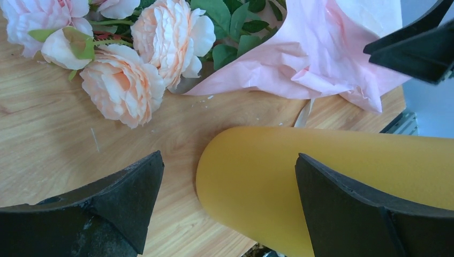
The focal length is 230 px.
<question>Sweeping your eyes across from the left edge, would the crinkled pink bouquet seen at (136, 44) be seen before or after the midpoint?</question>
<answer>before</answer>
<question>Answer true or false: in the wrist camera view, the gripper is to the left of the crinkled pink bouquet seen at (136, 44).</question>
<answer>false</answer>
